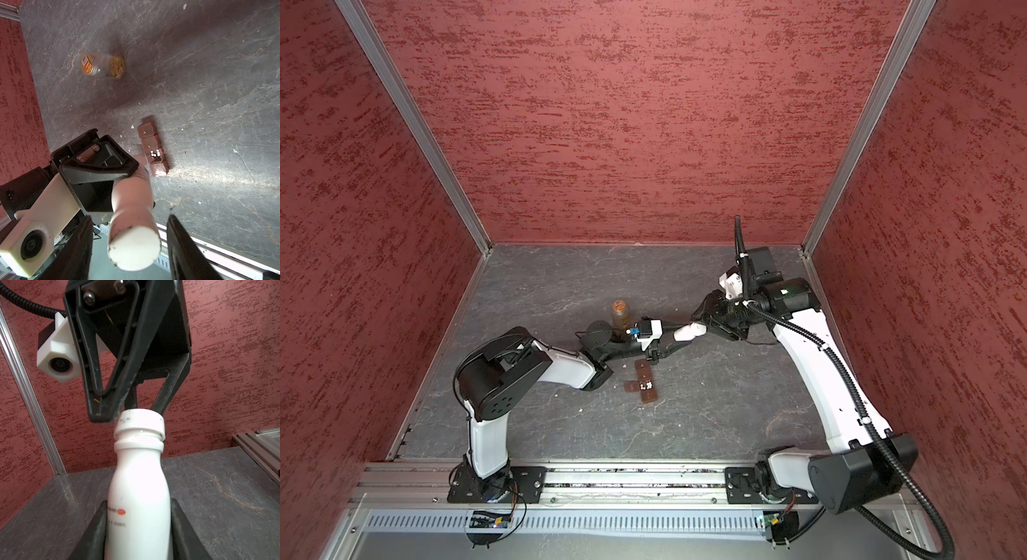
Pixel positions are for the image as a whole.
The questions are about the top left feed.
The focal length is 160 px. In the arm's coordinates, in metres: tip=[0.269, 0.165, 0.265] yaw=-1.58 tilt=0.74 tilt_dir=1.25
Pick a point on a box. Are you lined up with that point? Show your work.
Box: at (148, 142)
Where the gripper would land, going straight down: (125, 225)
Gap right in the image: about -0.130 m (as if seen from straight overhead; perspective puts the point's pixel right of the landing spot)
Gap up in the image: about -0.030 m (as if seen from straight overhead; perspective puts the point's pixel above the landing spot)
Image right, in the arm's axes = (cos(yaw), sin(yaw)) = (cos(-1.58), sin(-1.58)) = (-0.009, -1.000)
Image up, in the arm's axes = (-sin(yaw), cos(yaw)) = (1.000, -0.009)
Move = gap right * image right + gap up * image up = -0.130 * (-0.009, -1.000) + (-0.030) * (1.000, -0.009) = (-0.029, 0.130) m
Goal = tip + move = (0.269, 0.165) + (-0.029, 0.130) = (0.240, 0.295) m
Length of the move = sqrt((-0.029)^2 + 0.130^2) = 0.133 m
Lined up (within 0.02 m)? 0.133 >= 0.02, so no
